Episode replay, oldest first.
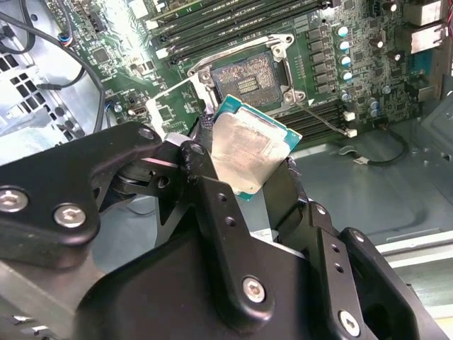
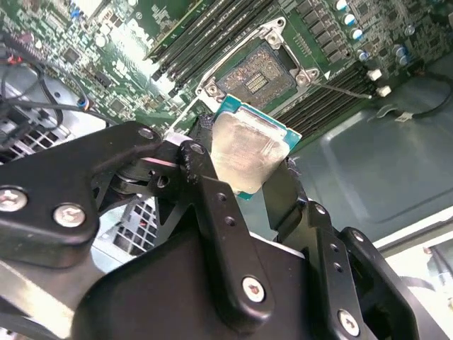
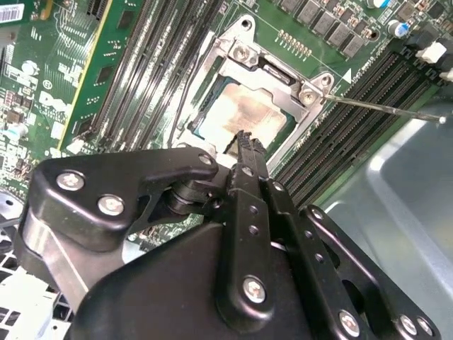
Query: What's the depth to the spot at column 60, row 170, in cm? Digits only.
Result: 7.0
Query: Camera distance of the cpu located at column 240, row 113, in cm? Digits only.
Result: 16.7
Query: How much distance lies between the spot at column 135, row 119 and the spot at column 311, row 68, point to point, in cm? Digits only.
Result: 10.9
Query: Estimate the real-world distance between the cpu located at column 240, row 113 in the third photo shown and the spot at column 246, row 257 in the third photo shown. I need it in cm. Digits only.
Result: 11.1
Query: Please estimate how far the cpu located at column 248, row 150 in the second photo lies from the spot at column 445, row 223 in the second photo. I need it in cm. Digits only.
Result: 12.7
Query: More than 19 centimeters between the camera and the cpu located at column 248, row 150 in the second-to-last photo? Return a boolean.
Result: False
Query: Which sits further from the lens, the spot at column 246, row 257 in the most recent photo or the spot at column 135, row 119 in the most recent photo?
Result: spot at column 135, row 119 in the most recent photo
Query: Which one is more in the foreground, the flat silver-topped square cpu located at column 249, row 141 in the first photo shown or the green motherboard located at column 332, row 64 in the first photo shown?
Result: flat silver-topped square cpu
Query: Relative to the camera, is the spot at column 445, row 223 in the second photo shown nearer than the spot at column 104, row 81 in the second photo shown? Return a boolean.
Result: True
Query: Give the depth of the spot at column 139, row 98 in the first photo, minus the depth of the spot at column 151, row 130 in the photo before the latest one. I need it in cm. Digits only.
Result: 17.8
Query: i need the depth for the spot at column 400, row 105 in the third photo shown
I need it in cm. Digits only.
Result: 16.9
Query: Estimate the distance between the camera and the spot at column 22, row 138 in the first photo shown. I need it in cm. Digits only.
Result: 22.0
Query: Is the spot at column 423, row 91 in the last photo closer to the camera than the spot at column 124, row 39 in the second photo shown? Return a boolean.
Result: True
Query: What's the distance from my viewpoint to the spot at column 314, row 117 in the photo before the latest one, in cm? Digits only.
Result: 28.6
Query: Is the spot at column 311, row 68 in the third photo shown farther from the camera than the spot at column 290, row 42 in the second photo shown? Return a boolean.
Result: False
